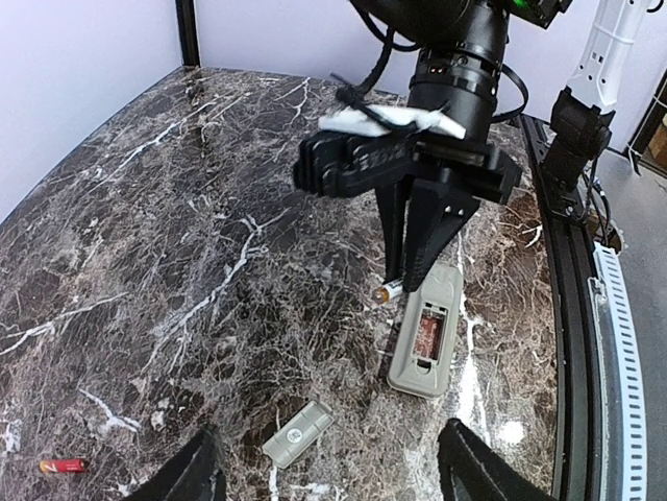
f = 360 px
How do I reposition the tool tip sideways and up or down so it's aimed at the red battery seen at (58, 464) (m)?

0.217 to the left / 0.149 down

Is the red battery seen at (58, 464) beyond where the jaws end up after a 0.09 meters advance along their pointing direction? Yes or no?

no

